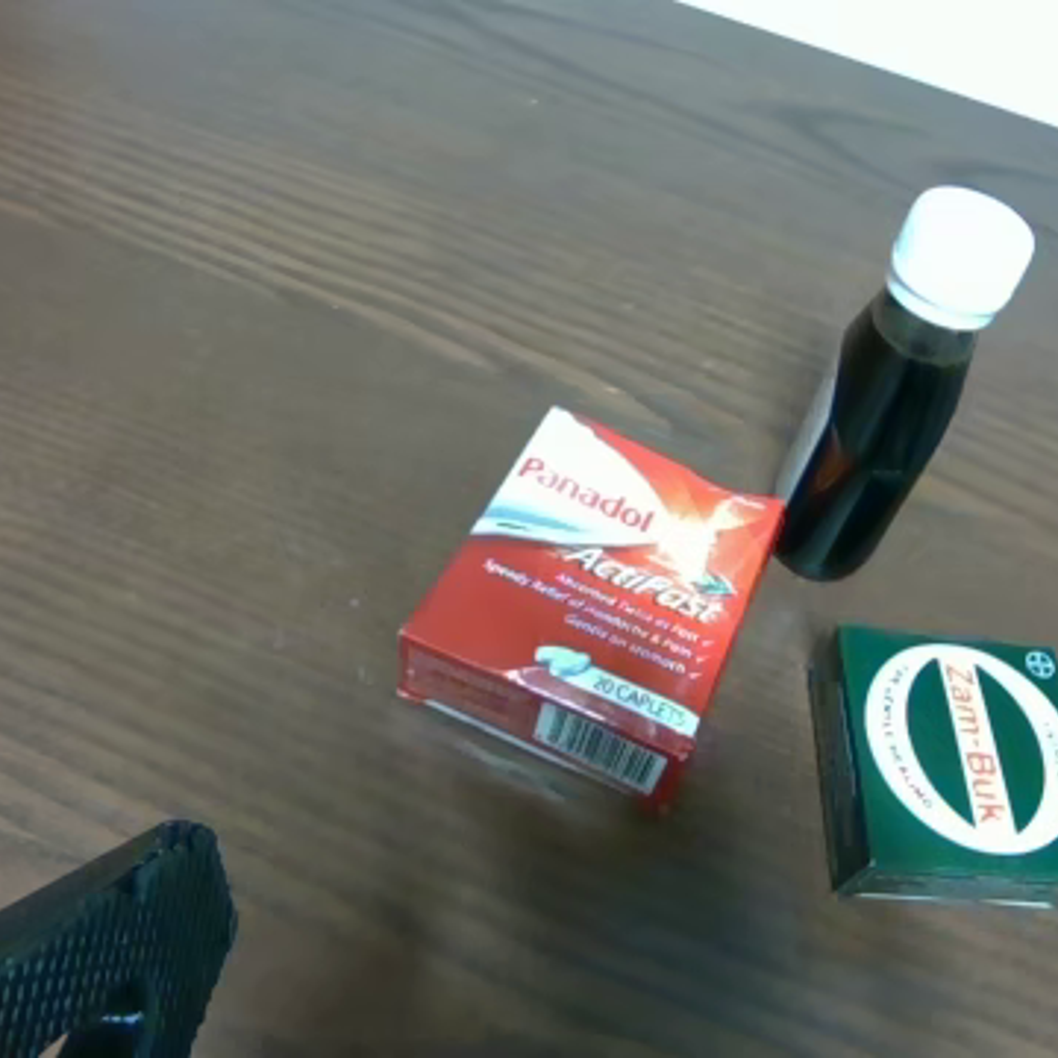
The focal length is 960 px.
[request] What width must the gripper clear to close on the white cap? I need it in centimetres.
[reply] About 3.0 cm
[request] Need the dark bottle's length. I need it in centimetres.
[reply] About 11.5 cm
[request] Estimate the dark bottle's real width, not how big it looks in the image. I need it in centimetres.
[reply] About 3.2 cm
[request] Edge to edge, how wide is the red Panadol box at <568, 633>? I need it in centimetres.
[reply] About 6.8 cm
